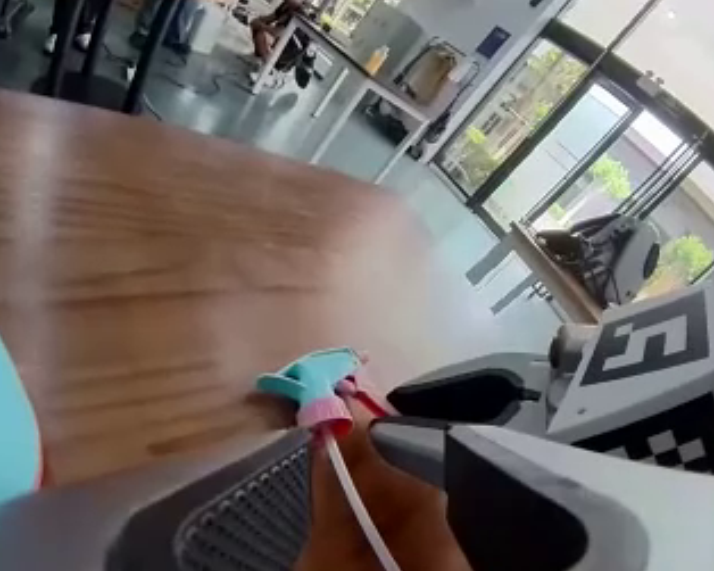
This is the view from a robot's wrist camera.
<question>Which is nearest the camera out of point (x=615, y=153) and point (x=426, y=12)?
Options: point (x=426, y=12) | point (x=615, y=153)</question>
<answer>point (x=615, y=153)</answer>
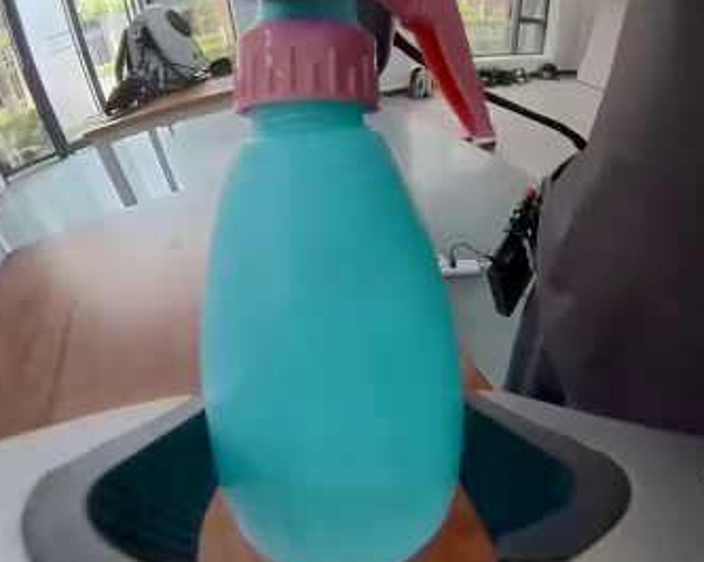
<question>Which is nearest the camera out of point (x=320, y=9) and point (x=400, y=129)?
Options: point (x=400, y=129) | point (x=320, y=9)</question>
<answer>point (x=320, y=9)</answer>
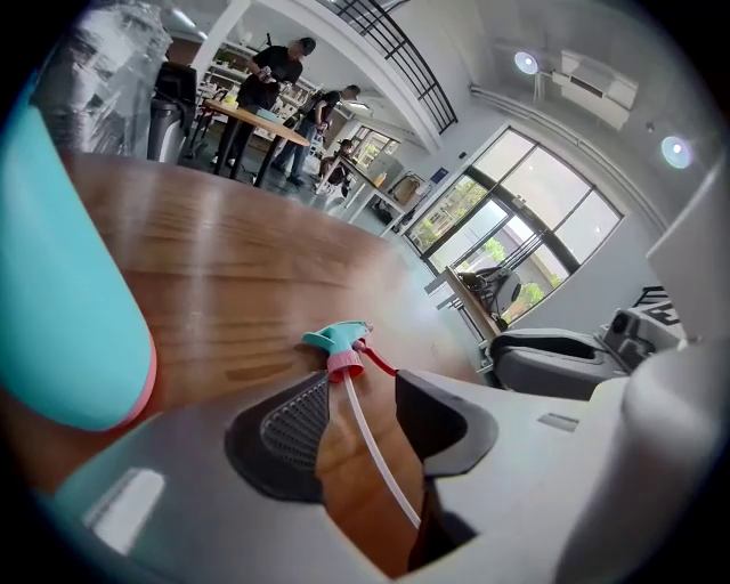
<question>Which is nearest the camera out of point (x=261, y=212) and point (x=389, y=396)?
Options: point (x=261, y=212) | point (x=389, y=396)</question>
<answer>point (x=389, y=396)</answer>
